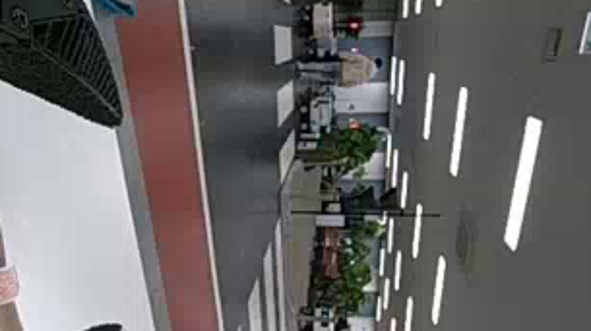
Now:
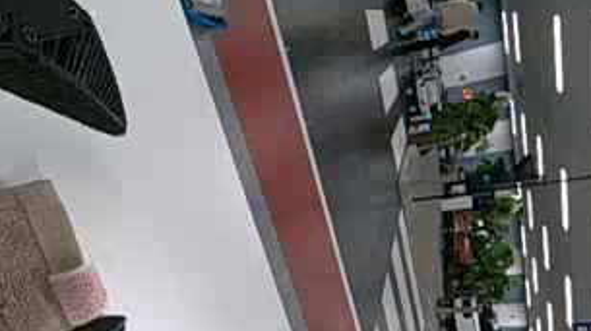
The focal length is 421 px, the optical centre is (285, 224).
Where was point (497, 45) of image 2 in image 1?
[384, 85]
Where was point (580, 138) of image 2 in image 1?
[435, 181]
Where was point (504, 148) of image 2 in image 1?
[378, 177]
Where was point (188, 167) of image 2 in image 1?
[88, 189]
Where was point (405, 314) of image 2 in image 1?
[269, 319]
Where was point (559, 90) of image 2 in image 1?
[425, 136]
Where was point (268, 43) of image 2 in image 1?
[173, 39]
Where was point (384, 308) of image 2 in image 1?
[249, 312]
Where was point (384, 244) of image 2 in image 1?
[258, 251]
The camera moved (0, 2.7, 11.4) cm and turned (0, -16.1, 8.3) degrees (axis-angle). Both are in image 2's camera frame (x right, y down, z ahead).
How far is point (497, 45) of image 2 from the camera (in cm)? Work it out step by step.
In image 1: (384, 85)
Lens distortion: small
Without the rotation = (384, 85) rotated by (0, 16.1, -8.3) degrees = (496, 47)
Disparity in y = 47 − 45 = 2 px, too small to triangulate
Depth ≈ 1159.2 cm
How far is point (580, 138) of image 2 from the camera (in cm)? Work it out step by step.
In image 1: (435, 181)
Lens distortion: small
Without the rotation = (435, 181) rotated by (0, 16.1, -8.3) degrees = (577, 140)
Disparity in x = 577 − 580 = -3 px, too small to triangulate
Depth ≈ 641.0 cm
